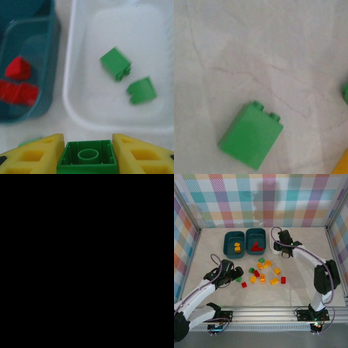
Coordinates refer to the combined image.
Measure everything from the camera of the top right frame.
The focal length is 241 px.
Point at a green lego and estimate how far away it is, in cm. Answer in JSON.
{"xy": [249, 135], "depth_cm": 17.0}
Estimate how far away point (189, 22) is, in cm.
16.7
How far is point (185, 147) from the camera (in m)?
0.167
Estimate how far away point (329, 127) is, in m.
0.216
